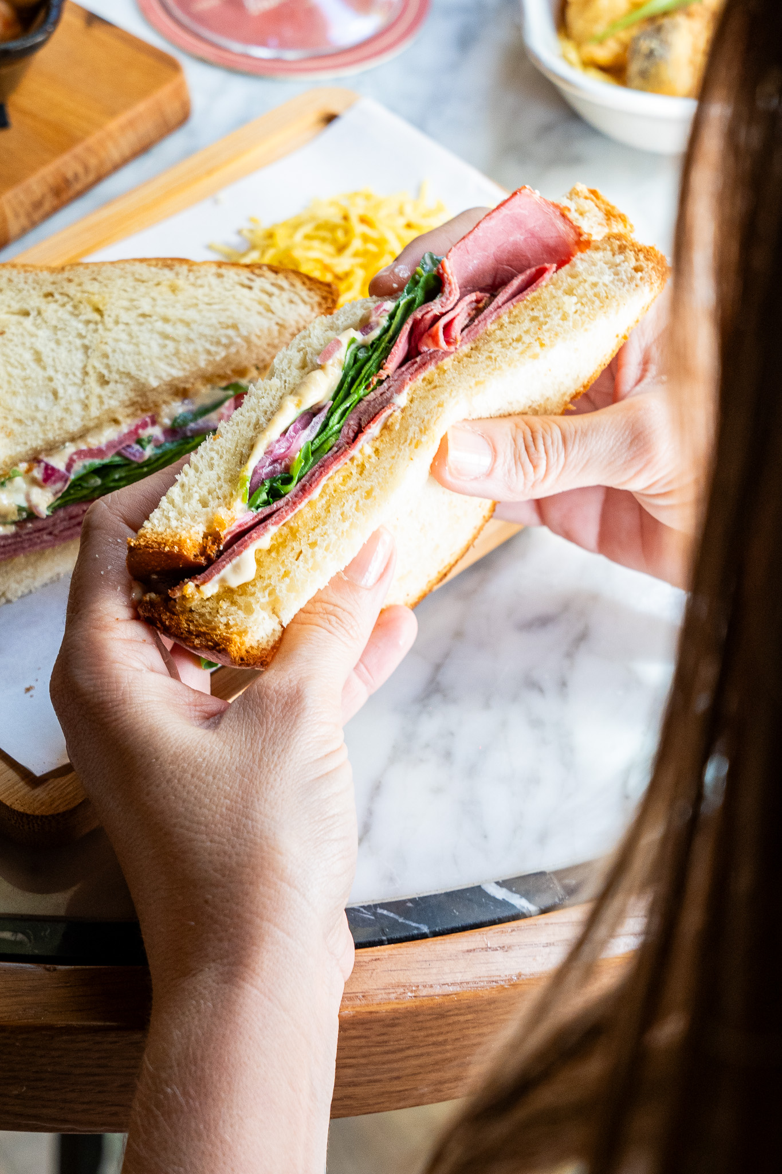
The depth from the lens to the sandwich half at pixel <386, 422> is 276 mm.
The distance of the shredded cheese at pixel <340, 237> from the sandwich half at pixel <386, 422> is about 127 mm.
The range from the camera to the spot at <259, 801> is 233 mm.
